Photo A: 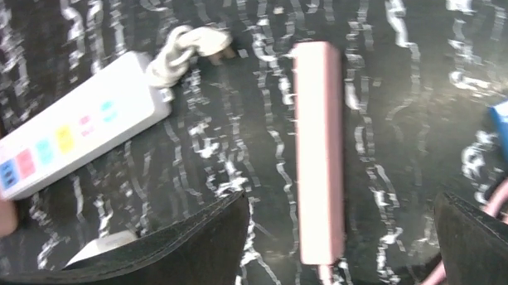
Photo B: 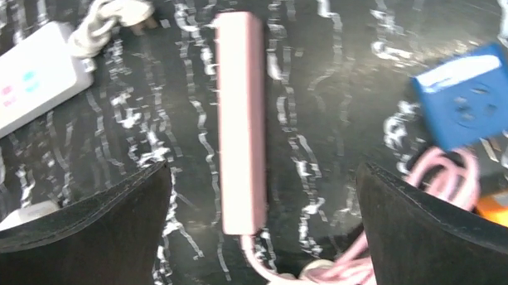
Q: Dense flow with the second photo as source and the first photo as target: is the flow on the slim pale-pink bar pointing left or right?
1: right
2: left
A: 1
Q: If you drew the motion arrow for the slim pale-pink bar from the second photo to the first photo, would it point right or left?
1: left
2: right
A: 2
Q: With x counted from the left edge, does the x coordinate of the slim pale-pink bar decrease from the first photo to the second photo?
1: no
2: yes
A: 2
